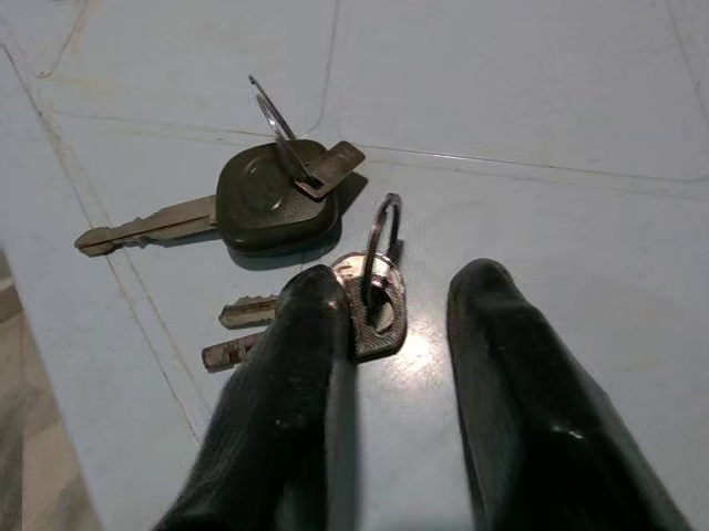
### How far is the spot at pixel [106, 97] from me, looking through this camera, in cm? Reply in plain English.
Looking through the camera, the spot at pixel [106, 97] is about 17 cm away.

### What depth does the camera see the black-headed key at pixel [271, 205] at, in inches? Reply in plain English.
The depth of the black-headed key at pixel [271, 205] is 5 in.

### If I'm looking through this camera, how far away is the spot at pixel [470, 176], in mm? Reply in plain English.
The spot at pixel [470, 176] sits 129 mm from the camera.

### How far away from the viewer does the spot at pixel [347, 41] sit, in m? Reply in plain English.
The depth of the spot at pixel [347, 41] is 0.16 m.

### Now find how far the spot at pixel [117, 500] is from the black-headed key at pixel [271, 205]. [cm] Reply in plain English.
The 3D distance between the black-headed key at pixel [271, 205] and the spot at pixel [117, 500] comes to 8 cm.

